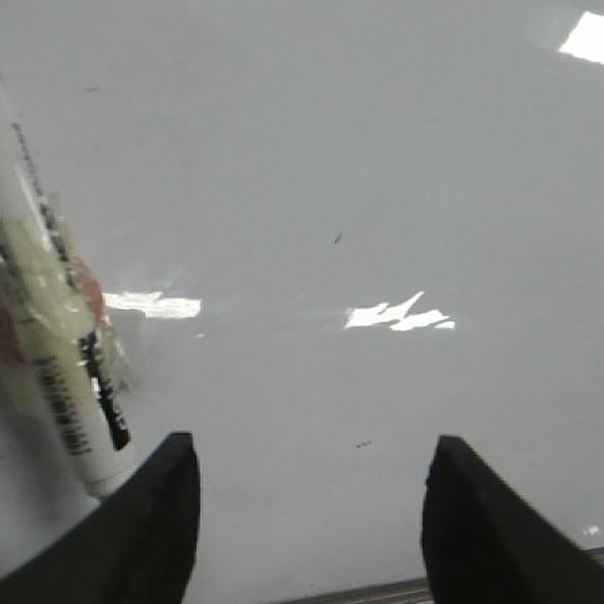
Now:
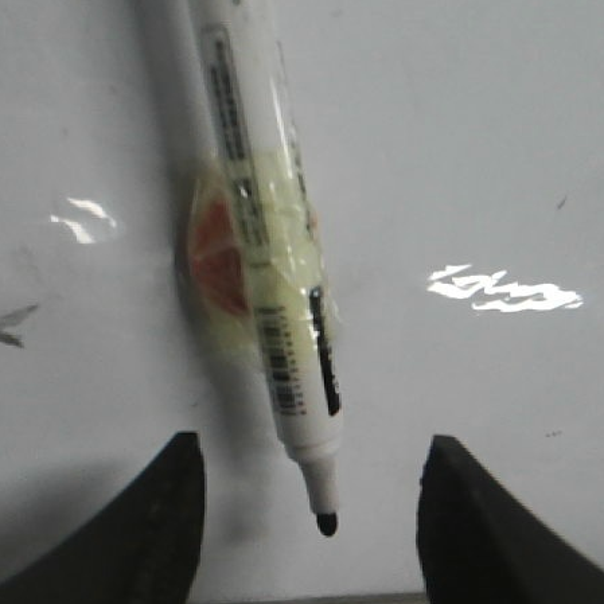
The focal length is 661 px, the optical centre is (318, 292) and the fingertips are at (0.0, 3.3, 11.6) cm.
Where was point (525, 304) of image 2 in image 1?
[318, 329]
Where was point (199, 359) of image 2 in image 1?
out of view
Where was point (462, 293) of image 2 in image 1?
[256, 326]
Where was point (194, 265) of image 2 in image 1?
out of view
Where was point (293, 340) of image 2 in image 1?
[69, 386]
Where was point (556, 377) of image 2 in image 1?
[359, 390]
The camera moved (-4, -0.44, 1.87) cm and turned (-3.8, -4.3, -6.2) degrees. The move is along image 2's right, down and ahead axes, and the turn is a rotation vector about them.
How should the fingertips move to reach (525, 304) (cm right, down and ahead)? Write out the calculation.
In image 1: (318, 329)
Lens distortion: small
Without the rotation = (318, 329) rotated by (3.8, 4.3, 6.2) degrees = (366, 288)
Parallax in x = 366 − 525 = -159 px
Pixels from centre = 366 − 318 = 48 px
Depth = (focal length × move right − pixels from centre × move ahead) ÷ parallax = (661 × (-4) − 48 × 1.87) ÷ (-159) = (-2644 − 89.76) ÷ (-159) = -2733.76 ÷ (-159) = 17.2 cm
Right of the camera = (x − centre x) × depth ÷ focal length = (525 − 318) × 17.2 ÷ 661 = 5.4 cm
Down from the camera = (y − centre y) × depth ÷ focal length = (304 − 292) × 17.2 ÷ 661 = 0.3 cm
Offset = (right, down, depth) − fingertips = (5.4, 0.3, 17.2) − (0.0, 3.3, 11.6) = (5.4, -3.0, 5.6) cm
If I closed now, would that point be between the fingertips? no
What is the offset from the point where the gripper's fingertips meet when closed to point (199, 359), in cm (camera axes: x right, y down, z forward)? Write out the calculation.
In image 1: out of view, so can't triangulate
Estimated depth ≈ 14.1 cm
Right of the camera = (x − centre x) × depth ÷ focal length = (199 − 318) × 14.1 ÷ 661 = -2.5 cm
Down from the camera = (y − centre y) × depth ÷ focal length = (359 − 292) × 14.1 ÷ 661 = 1.4 cm
Offset = (right, down, depth) − fingertips = (-2.5, 1.4, 14.1) − (0.0, 3.3, 11.6) = (-2.5, -1.9, 2.5) cm
If I closed now, would that point be between the fingertips? no
